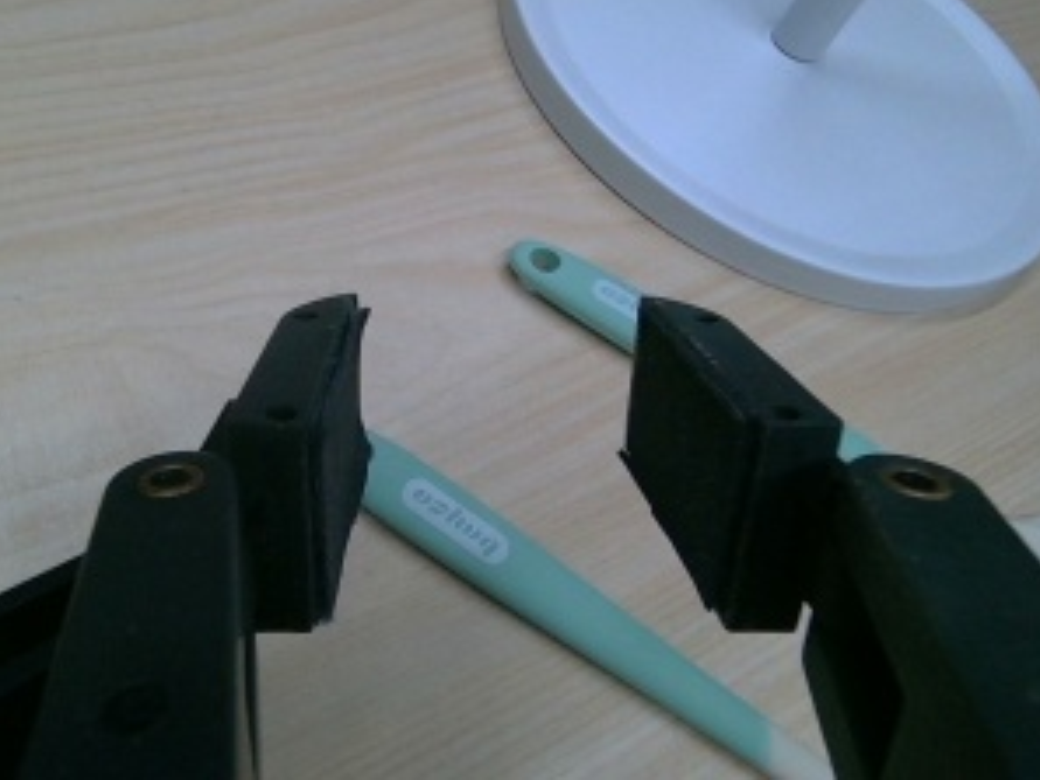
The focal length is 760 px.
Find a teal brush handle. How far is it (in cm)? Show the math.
Position in the image: (418, 505)
Edge pixels: (572, 645), (604, 599)
Size in the image = sqrt((604 - 572)^2 + (645 - 599)^2) = 56 px
Actual size ≈ 1.1 cm
Depth = focal length * actual size / size in the image = 760 * 1.1 / 56 = 14.9 cm
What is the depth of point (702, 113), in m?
0.232
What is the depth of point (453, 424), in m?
0.171
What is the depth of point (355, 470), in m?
0.102
